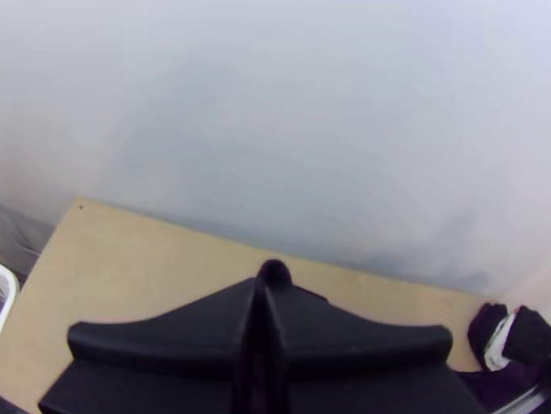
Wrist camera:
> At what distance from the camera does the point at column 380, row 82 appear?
Looks like 33.6cm.
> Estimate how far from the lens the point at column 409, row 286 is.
58.7cm or so.
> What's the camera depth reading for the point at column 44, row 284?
It's roughly 33.1cm from the lens.
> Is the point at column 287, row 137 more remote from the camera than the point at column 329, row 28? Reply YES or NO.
YES
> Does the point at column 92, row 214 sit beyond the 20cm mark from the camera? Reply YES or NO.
YES
